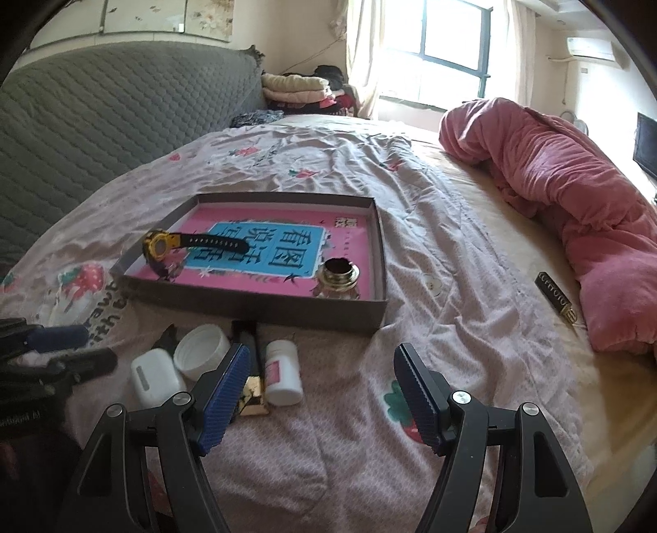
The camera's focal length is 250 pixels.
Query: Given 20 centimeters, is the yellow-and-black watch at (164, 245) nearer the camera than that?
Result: no
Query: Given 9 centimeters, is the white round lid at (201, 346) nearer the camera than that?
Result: no
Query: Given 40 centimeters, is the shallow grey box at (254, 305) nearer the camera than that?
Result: yes
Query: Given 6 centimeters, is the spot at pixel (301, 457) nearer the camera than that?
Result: no
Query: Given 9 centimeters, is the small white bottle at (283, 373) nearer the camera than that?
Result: no
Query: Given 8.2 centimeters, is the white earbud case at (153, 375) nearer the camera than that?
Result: no
